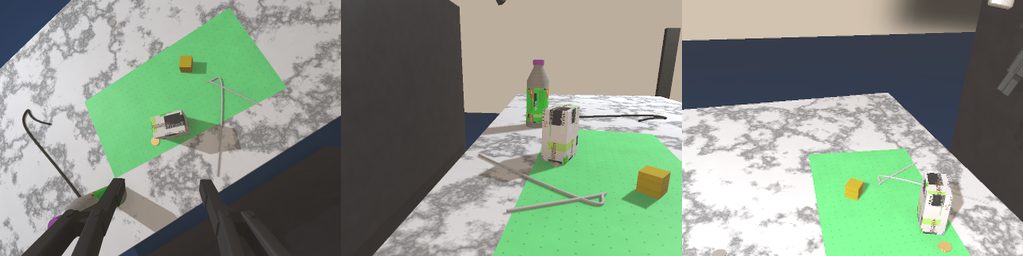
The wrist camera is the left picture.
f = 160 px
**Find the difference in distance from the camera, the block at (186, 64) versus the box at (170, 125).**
2.9 inches

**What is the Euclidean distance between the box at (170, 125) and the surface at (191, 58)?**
7.5 inches

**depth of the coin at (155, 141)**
16.4 inches

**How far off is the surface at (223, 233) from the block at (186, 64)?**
14.7 inches

